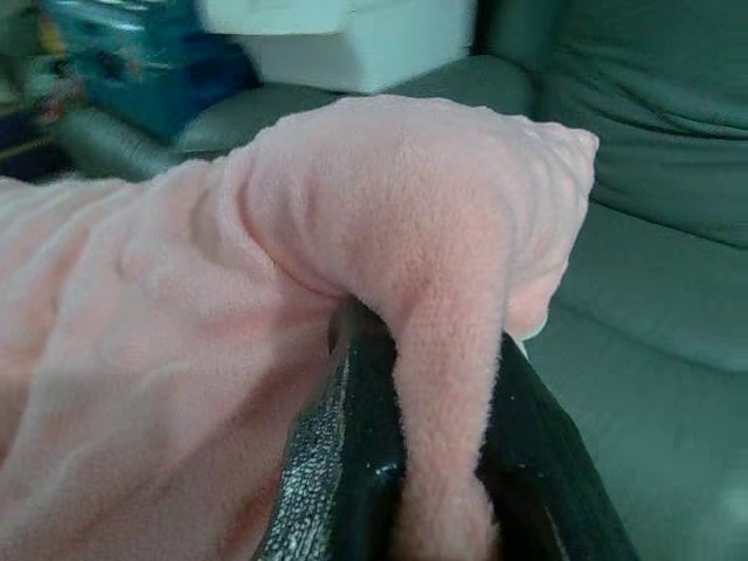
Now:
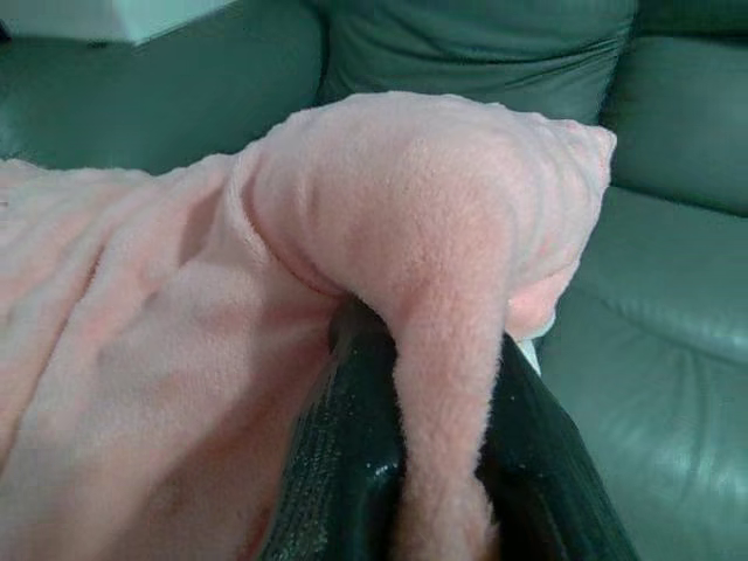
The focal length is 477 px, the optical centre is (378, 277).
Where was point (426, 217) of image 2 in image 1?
moved
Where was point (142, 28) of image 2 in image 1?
[379, 82]
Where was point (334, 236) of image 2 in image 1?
moved
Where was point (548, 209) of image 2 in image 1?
moved
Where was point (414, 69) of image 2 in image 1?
[632, 137]
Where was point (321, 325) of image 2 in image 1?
moved
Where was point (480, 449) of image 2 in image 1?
on the gripper
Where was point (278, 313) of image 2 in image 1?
moved
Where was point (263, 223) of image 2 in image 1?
moved
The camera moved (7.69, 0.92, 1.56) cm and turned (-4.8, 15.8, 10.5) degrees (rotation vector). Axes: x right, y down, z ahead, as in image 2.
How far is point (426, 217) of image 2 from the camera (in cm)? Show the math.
Same point in image 1: it moved, so can't triangulate
Depth by eye ≈ 6.7 cm
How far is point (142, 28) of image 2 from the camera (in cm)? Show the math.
Same point in image 1: (379, 82)
Lens distortion: small
Corrected for the turn = (379, 82) rotated by (4.8, -15.8, -10.5) degrees = (198, 38)
Parallax in x = 198 − 142 = 56 px
Pixels from centre = 198 − 378 = -180 px
Depth = (focal length × move right − pixels from centre × move ahead) / parallax = (477 × 7.69 − (-180) × 1.56) / 56 = (3668.13 − (-280.8)) / 56 = 3948.93 / 56 = 70.5 cm
